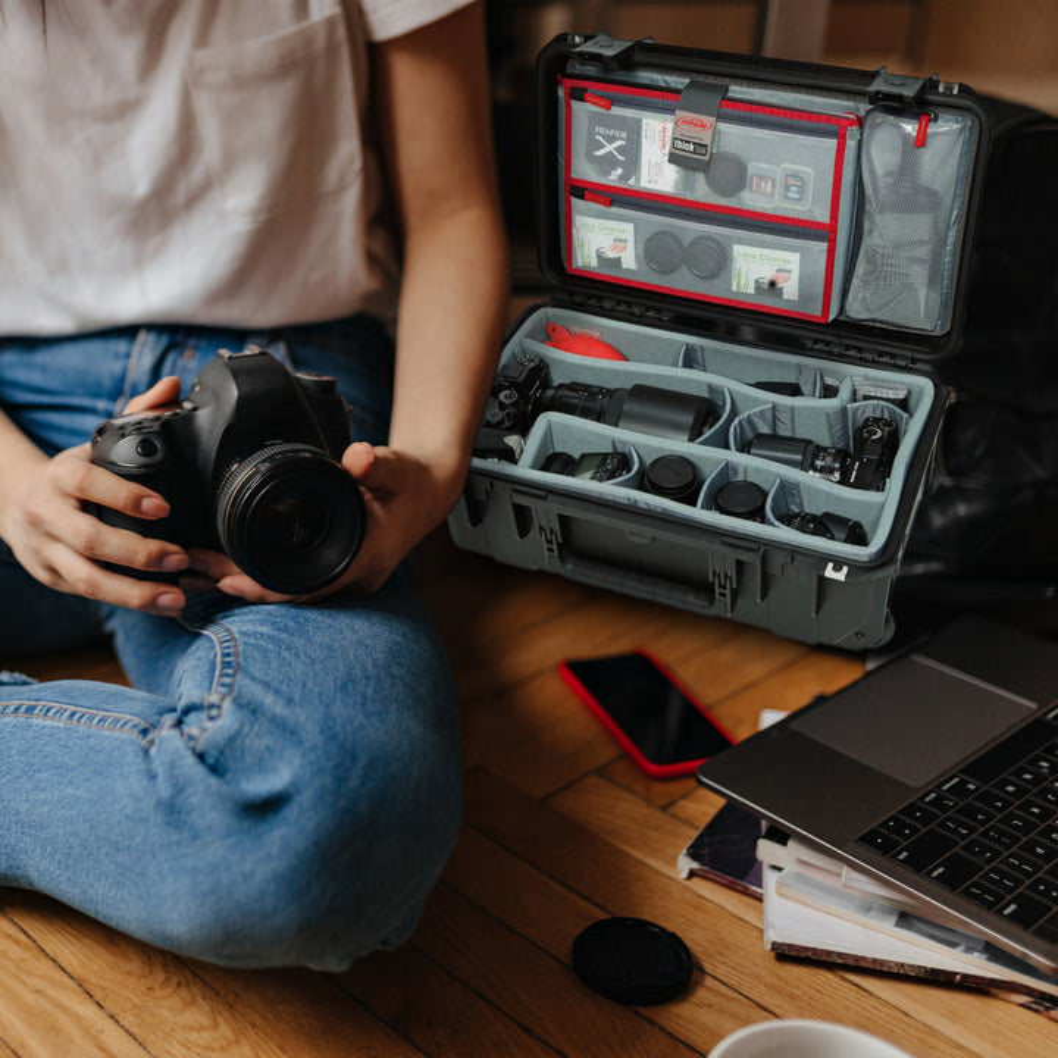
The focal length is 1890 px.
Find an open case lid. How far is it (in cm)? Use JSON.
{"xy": [761, 197], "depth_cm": 209.6}
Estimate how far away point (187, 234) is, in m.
2.110
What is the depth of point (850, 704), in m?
2.047
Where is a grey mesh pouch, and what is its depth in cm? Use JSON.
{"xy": [910, 218], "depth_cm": 203.8}
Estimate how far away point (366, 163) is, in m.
2.170
